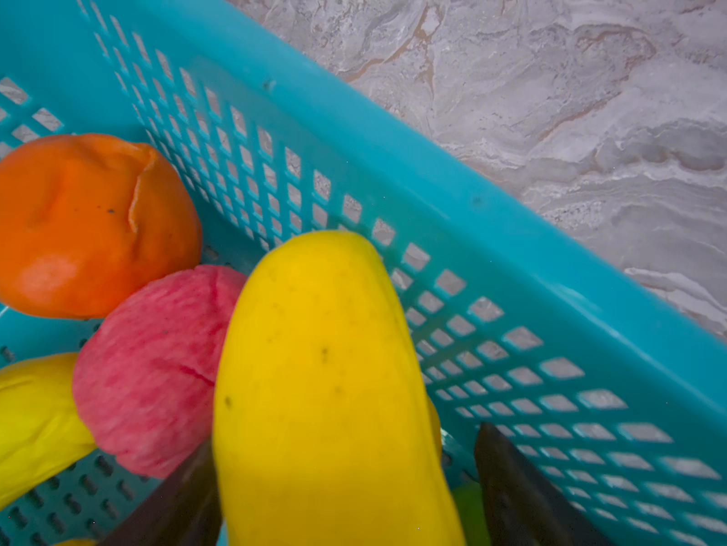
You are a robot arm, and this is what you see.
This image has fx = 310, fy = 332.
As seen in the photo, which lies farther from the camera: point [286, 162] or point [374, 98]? point [374, 98]
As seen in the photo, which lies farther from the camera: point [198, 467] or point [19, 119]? point [19, 119]
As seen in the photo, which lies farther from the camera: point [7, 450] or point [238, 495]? point [7, 450]
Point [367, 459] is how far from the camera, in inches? 2.5
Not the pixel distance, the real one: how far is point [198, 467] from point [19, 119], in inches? 6.3
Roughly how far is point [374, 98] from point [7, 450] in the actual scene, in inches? 9.1
